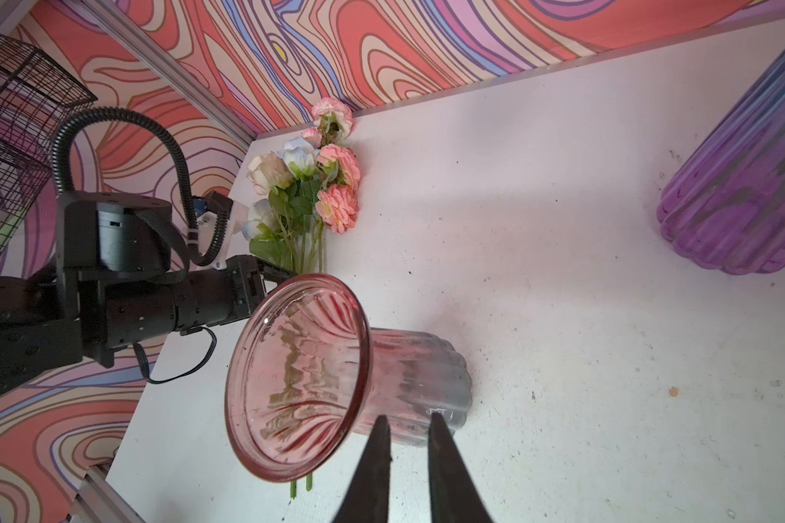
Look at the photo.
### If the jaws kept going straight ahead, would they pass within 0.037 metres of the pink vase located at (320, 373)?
no

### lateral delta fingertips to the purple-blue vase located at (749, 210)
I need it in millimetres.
right: 248 millimetres

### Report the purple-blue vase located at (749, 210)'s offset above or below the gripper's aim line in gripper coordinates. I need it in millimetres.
up: 24 millimetres

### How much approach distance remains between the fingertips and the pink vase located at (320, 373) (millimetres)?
approximately 87 millimetres

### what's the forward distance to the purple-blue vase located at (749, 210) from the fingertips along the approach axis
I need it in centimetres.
approximately 13.7 centimetres

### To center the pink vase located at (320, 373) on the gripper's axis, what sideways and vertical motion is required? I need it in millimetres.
left: 55 millimetres and down: 67 millimetres

